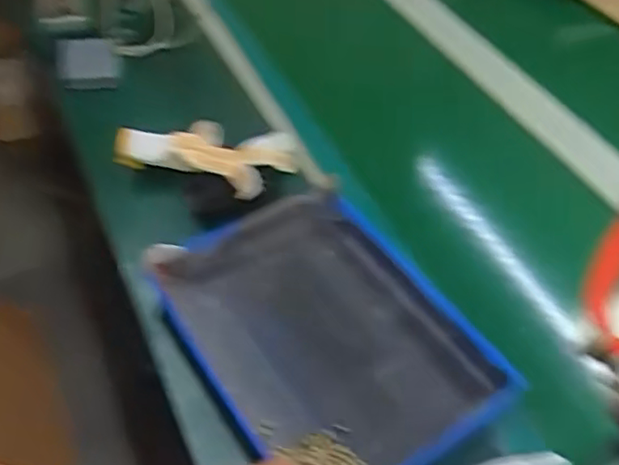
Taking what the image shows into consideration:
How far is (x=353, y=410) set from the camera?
61.3 centimetres

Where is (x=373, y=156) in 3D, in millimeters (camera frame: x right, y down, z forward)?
(185, -216, 1832)

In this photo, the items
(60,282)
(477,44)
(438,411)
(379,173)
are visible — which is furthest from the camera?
(60,282)

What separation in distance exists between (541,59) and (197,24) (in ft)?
2.76

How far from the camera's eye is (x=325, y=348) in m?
0.66

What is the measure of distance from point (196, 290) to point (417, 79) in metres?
0.93

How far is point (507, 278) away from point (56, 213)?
4.585 ft

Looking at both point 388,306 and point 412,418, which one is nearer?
point 412,418

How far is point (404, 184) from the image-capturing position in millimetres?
1917

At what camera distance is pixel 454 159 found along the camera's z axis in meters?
1.58

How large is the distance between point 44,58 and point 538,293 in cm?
115.5

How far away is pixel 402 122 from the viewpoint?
1.70m

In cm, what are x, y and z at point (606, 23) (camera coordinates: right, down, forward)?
(61.0, -42.9, 128.6)

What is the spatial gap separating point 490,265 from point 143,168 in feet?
3.46

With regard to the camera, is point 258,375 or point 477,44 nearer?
point 258,375

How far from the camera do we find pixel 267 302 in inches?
26.83

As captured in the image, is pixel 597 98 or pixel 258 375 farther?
pixel 597 98

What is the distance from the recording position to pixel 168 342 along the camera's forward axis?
2.094 ft

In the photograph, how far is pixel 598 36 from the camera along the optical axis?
1337 mm

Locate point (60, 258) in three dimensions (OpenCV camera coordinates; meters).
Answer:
(-0.802, 0.086, 2.131)

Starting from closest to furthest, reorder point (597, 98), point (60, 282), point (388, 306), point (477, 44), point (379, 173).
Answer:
point (388, 306) < point (477, 44) < point (597, 98) < point (379, 173) < point (60, 282)

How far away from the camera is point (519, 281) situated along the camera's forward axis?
1.51 m

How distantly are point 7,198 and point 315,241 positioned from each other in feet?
5.75
